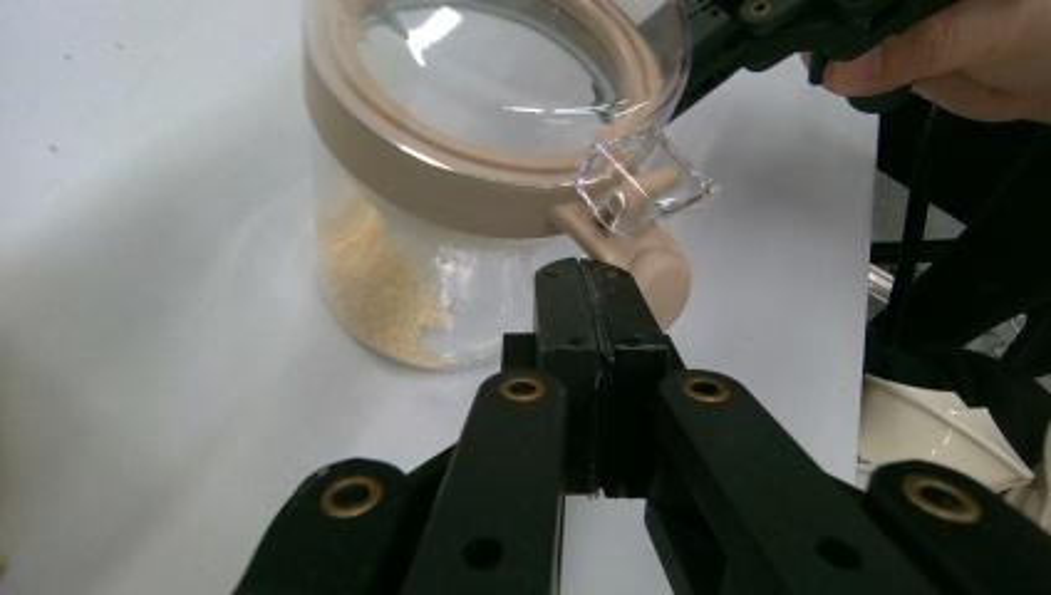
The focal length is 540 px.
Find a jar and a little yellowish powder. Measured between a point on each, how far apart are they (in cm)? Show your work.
Jar: at (477, 182), depth ≈ 12.1 cm
Little yellowish powder: at (385, 303), depth ≈ 17.7 cm
Difference in the image plane ≈ 4.5 cm
Depth difference = 17.7 - 12.1 = 5.6 cm
Distance = √(difference in the image plane² + depth difference²) = √(4.5² + 5.6²) = 7.2 cm
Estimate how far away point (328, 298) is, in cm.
17.4
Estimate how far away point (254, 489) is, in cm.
14.2
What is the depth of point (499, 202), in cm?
12.6
